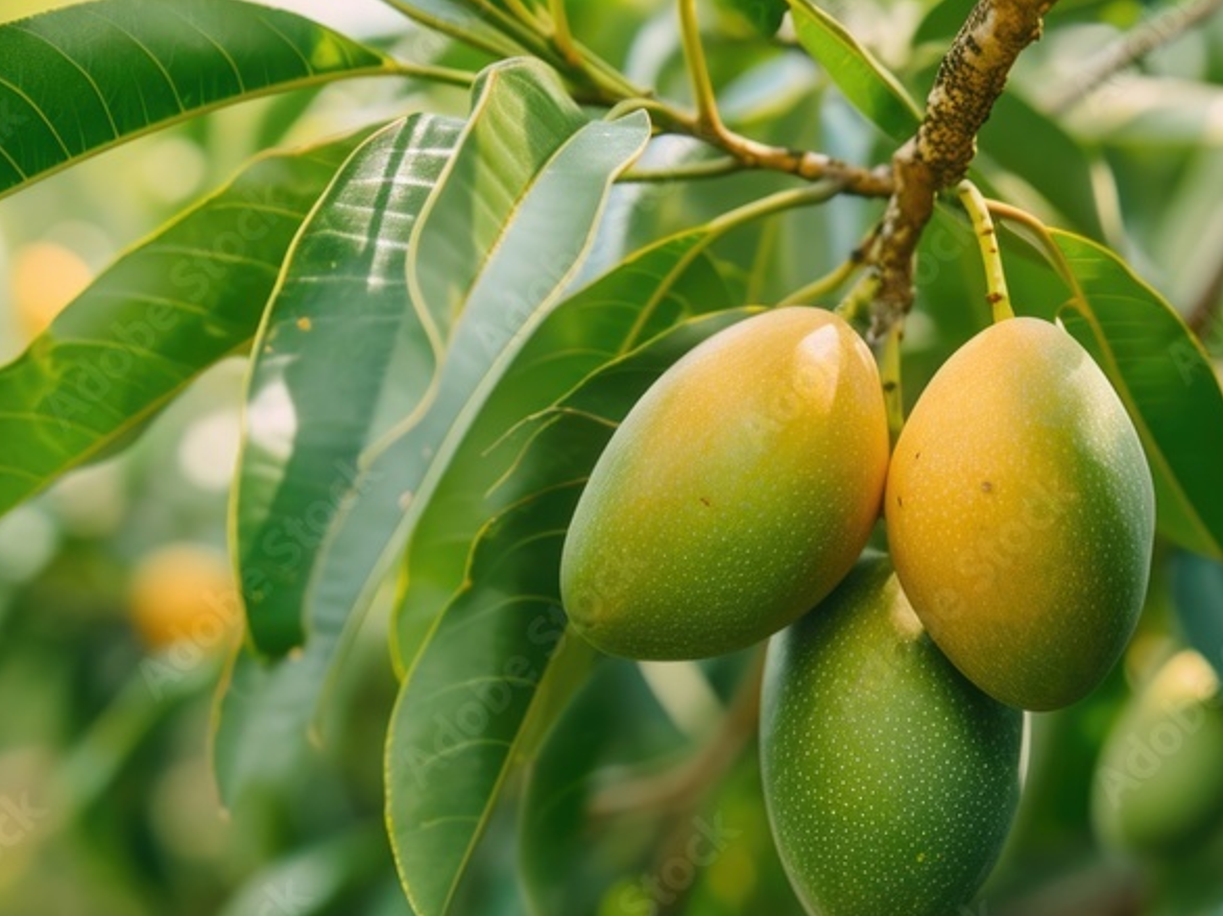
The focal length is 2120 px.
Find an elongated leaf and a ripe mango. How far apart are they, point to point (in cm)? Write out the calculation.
Elongated leaf: at (443, 395), depth ≈ 52.5 cm
Ripe mango: at (1023, 514), depth ≈ 55.4 cm
Offset in the image plane ≈ 15.1 cm
Depth offset = 55.4 − 52.5 = 2.9 cm
Straight-line distance = √(offset in the image plane² + depth offset²) = √(15.1² + 2.9²) = 15.4 cm
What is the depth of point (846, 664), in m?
0.600
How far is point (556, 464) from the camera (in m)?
0.634
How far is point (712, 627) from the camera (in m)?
0.573
